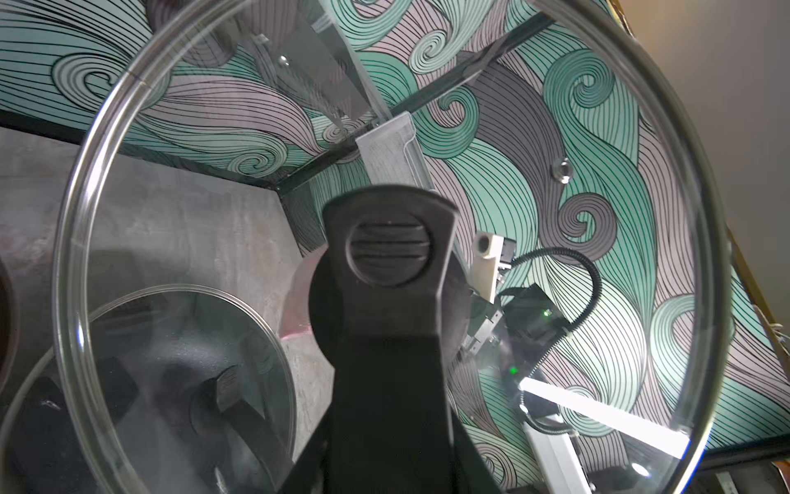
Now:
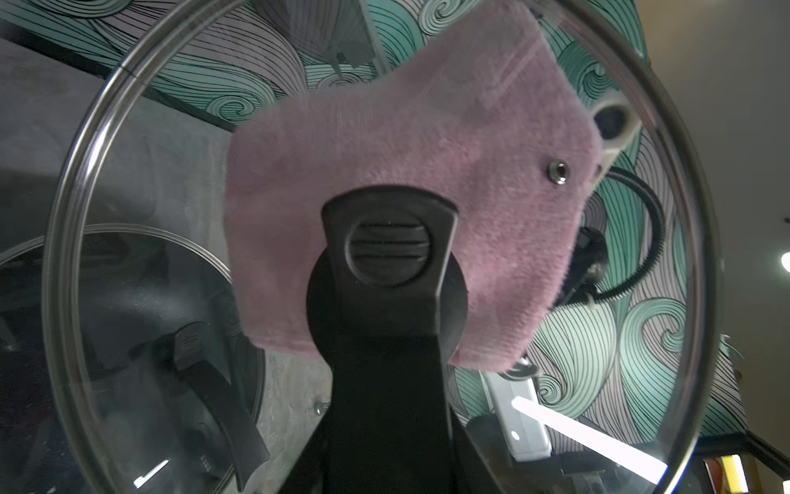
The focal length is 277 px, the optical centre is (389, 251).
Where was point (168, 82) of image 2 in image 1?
[193, 151]
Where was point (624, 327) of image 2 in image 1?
[652, 329]
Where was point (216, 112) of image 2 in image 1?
[236, 169]
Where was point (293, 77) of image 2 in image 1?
[302, 130]
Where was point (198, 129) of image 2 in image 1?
[221, 187]
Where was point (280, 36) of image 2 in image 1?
[287, 98]
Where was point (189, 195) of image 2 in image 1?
[217, 248]
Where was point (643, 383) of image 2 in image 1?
hidden
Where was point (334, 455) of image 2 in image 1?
on the gripper
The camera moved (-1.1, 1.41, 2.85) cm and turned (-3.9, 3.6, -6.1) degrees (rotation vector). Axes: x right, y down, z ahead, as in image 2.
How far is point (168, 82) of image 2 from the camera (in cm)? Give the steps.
Match in image 1: (193, 151)
Lens distortion: small, but non-square pixels can throw off triangulation
Depth ~ 51.0 cm
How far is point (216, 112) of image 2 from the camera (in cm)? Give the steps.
Match in image 1: (236, 169)
Lens distortion: small, but non-square pixels can throw off triangulation
Depth ~ 62.0 cm
